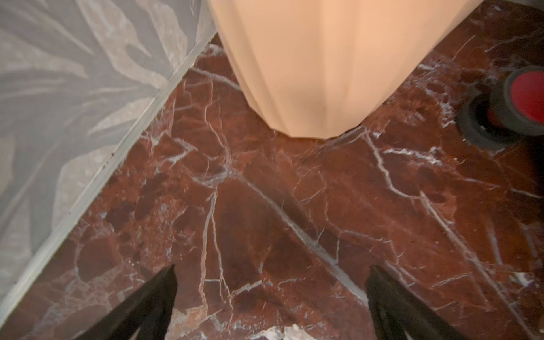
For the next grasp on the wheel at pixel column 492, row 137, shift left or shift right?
Right.
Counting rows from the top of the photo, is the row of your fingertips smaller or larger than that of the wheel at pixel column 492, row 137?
Larger.
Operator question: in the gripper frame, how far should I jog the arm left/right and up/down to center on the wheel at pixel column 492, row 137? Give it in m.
0.212 m to the right and 0.031 m up.
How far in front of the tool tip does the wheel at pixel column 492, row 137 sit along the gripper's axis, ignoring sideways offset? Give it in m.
Approx. 0.113 m.
